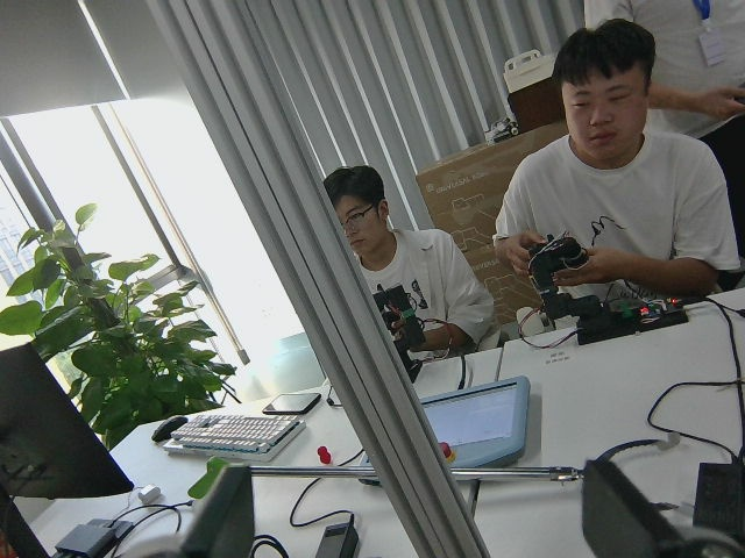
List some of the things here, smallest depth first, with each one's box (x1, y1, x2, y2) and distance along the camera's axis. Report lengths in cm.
1. black power adapter: [693, 463, 745, 542], 58.7 cm
2. metal rod: [250, 465, 583, 482], 73.3 cm
3. blue tablet device: [421, 377, 530, 467], 90.1 cm
4. black computer monitor: [0, 343, 134, 558], 98.3 cm
5. white keyboard: [163, 414, 305, 462], 118.2 cm
6. black smartphone: [262, 393, 321, 415], 131.9 cm
7. black computer mouse: [151, 415, 187, 443], 150.3 cm

